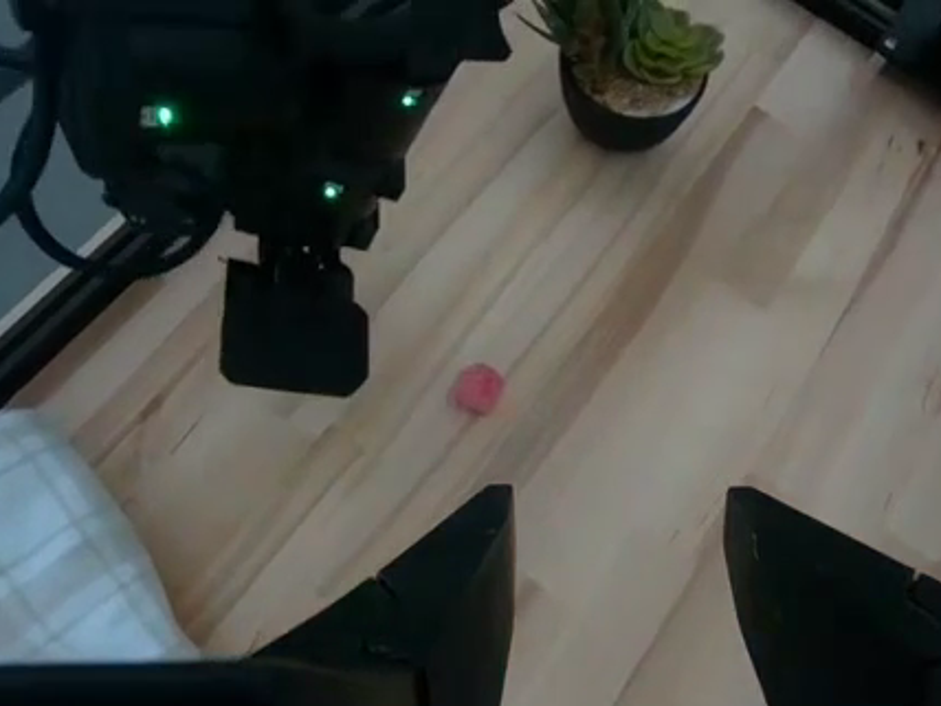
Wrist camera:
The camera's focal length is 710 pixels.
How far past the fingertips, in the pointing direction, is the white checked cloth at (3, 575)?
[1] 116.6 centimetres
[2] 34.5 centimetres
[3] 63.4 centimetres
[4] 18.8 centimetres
[4]
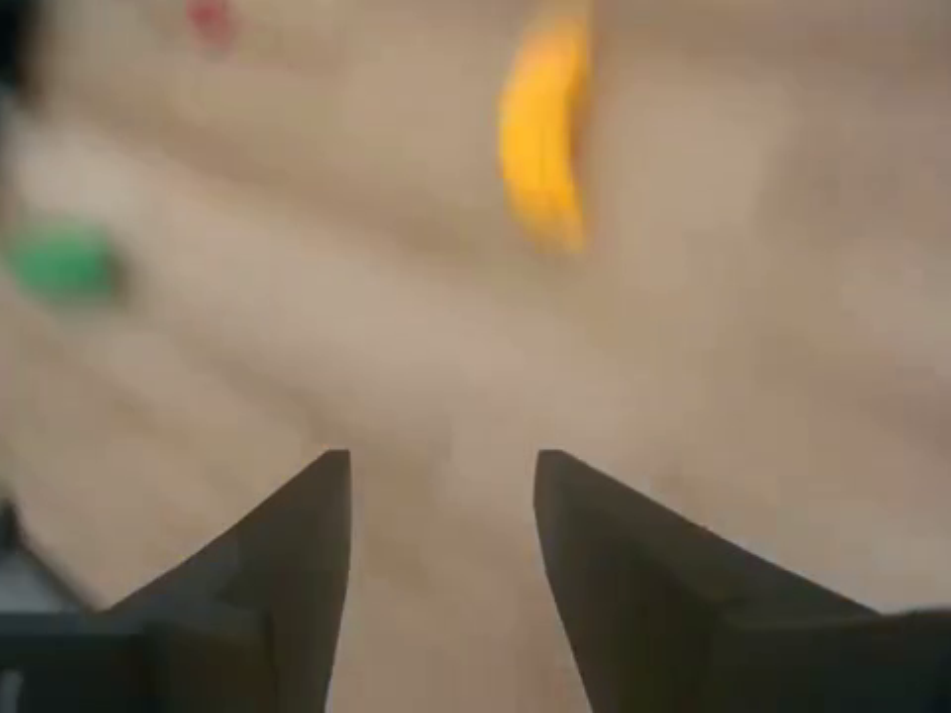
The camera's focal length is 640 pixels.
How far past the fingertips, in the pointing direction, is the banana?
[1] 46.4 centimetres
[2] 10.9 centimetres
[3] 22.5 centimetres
[3]
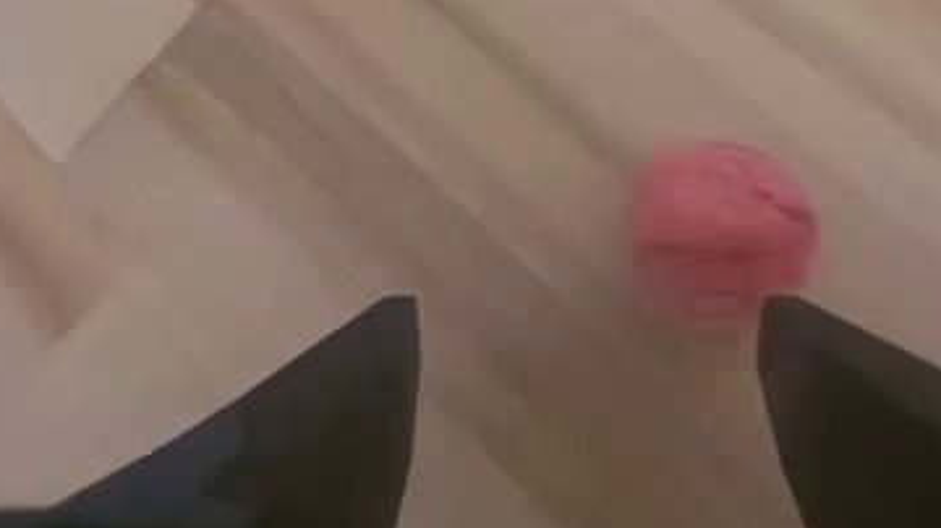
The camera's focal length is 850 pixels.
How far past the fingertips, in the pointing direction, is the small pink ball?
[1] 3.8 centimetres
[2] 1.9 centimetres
[2]
